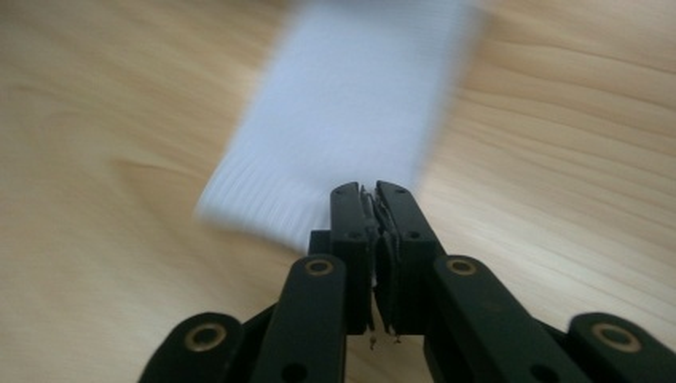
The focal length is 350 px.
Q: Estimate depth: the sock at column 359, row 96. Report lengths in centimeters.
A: approximately 12.0 centimeters
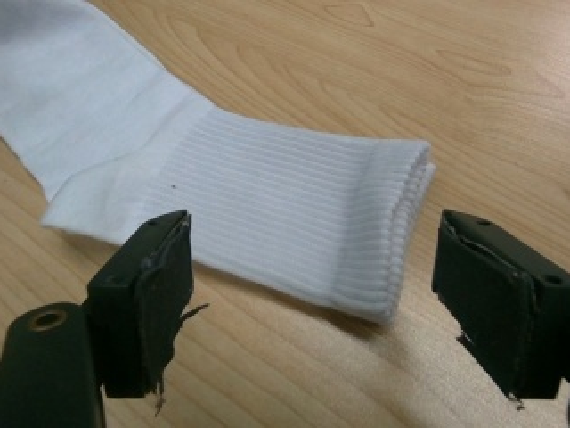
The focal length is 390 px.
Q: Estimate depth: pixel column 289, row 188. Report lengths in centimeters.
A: approximately 15.7 centimeters
